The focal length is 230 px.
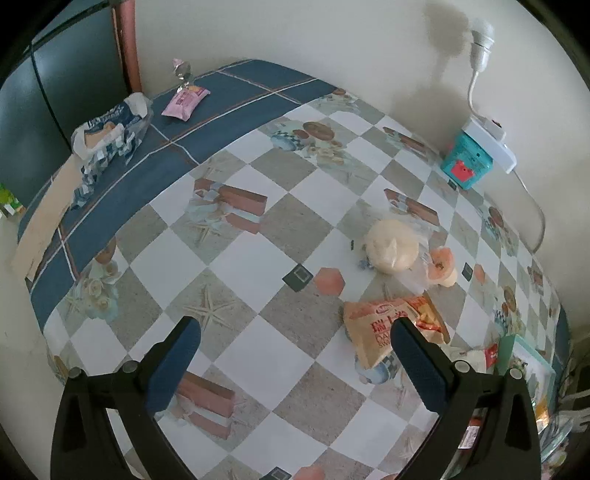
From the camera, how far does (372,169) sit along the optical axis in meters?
0.30

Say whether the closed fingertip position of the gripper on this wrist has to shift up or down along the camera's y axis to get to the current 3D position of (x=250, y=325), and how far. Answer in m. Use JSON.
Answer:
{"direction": "down", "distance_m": 0.029}

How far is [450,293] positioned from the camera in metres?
0.24

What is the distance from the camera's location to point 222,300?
19.9 centimetres

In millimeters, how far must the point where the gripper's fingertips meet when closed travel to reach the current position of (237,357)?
89

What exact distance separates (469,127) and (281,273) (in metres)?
0.39

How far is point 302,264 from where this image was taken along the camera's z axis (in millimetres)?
225

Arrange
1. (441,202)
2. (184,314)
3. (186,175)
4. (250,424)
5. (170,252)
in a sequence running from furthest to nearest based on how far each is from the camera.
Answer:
(441,202), (186,175), (170,252), (184,314), (250,424)

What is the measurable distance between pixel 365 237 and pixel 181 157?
0.842 ft

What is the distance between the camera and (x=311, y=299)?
212 mm

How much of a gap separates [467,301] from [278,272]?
0.25m

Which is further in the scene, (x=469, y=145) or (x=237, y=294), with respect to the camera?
(x=469, y=145)

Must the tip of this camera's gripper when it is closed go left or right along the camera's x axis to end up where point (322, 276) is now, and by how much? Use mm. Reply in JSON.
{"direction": "right", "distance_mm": 29}

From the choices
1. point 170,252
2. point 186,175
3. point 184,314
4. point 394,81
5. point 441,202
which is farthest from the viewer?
point 394,81

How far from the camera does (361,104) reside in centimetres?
37.6

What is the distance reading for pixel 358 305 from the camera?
195mm

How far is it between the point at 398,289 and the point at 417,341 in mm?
160

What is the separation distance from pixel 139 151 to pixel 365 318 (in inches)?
14.51

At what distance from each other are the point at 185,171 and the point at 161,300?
163 millimetres

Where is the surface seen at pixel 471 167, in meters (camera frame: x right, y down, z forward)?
(0.311, -0.152, 0.286)

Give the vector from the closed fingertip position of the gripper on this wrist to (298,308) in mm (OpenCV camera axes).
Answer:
(4, 15, 76)

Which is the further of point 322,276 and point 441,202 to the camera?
point 441,202

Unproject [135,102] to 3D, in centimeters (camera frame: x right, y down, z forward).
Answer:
(-26.9, -25.7, 24.9)

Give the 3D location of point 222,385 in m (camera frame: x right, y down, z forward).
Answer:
(-0.062, 0.115, 0.167)

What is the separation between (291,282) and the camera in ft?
0.71

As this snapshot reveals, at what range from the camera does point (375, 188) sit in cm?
28.3

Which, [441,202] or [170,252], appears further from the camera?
[441,202]
